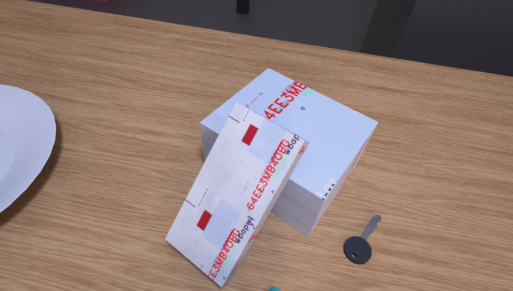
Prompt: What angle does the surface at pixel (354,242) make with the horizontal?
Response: around 0 deg

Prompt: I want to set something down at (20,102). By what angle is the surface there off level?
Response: around 27 deg

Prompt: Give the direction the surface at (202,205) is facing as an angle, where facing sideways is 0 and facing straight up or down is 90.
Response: around 46 deg

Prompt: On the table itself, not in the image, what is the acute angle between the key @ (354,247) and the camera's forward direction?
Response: around 45 deg

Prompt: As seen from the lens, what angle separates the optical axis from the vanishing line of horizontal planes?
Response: around 50 deg

